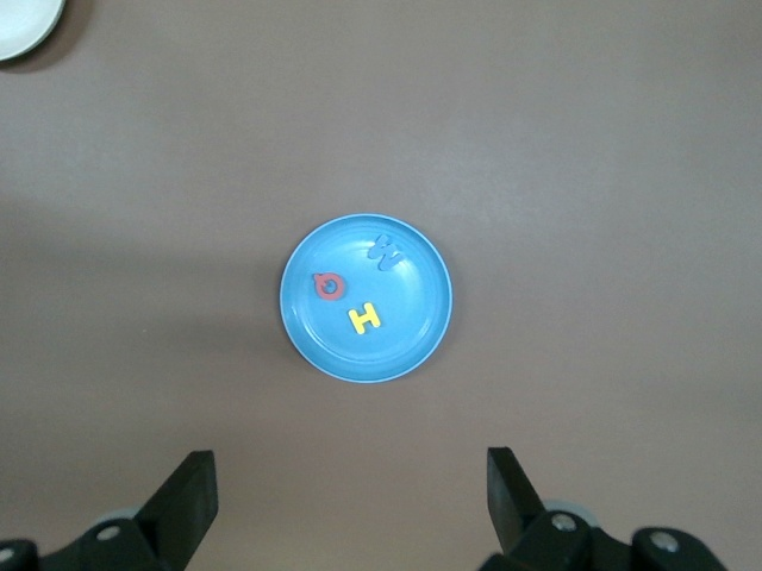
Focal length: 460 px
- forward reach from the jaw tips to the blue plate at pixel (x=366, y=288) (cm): 38.9
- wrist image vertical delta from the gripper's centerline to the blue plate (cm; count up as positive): 1.4
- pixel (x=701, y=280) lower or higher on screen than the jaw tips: higher
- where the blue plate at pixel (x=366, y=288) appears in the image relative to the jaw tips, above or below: above
